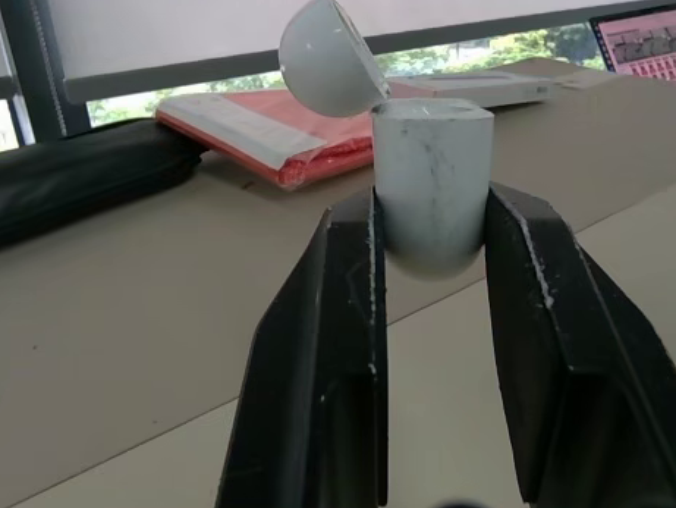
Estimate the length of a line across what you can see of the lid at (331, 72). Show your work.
True size ≈ 2.0 cm
Edge pixels: (295, 16), (358, 113)
Apparent size = √((358 - 295)² + (113 - 16)²) = 116 px
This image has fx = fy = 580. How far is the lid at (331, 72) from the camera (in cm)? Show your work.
Depth = focal length · true size / apparent size = 580 · 2.0 / 116 = 10.0 cm
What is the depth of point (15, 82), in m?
0.647
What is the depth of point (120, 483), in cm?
20.1
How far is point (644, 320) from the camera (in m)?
0.067
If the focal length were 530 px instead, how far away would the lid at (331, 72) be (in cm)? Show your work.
Depth = focal length · true size / apparent size = 530 · 2.0 / 116 = 9.1 cm
